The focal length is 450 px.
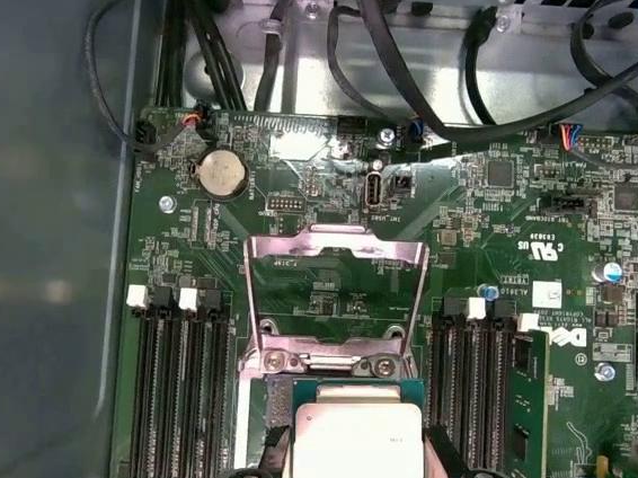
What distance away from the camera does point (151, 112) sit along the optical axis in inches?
8.02

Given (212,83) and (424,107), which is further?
(212,83)

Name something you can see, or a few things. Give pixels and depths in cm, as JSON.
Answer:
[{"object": "raised metal load plate", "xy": [336, 286], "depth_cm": 19.5}, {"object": "cpu", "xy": [355, 456], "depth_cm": 14.4}]

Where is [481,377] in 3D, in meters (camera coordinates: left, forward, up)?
(-0.069, 0.185, -0.059)

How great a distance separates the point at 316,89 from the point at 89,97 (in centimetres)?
10.0

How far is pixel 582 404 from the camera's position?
0.19 metres

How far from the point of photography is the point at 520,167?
200mm

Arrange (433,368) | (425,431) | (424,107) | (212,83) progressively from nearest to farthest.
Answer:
(425,431), (424,107), (433,368), (212,83)

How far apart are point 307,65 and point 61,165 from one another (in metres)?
0.12

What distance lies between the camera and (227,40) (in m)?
0.23

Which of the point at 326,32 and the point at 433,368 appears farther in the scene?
the point at 326,32

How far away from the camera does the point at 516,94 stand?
217mm

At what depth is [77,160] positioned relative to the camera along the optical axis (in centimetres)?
16.2

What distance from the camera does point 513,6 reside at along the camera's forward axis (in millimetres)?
215

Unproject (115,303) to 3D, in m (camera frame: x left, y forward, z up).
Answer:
(0.086, 0.190, -0.028)

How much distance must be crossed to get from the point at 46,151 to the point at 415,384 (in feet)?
0.47

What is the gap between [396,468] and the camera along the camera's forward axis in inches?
5.63

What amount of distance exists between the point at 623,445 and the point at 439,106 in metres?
0.17
